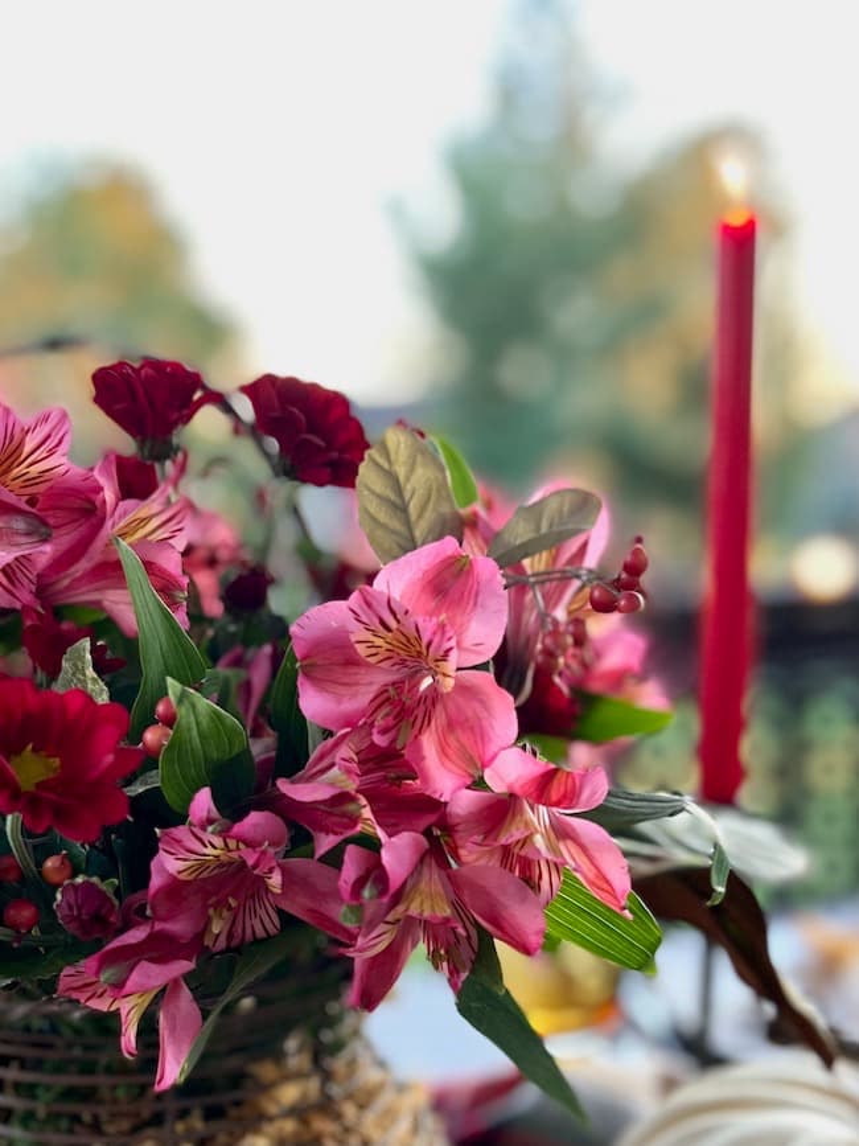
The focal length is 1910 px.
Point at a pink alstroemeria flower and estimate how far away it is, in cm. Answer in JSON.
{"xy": [415, 664], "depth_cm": 51.0}
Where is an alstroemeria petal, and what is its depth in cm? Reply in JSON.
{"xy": [452, 595], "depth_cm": 50.5}
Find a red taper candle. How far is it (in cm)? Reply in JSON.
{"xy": [727, 517], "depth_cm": 70.0}
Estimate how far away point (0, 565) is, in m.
0.52
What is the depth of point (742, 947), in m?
0.61
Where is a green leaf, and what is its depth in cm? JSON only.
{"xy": [156, 644], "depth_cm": 53.3}
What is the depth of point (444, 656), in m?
0.50
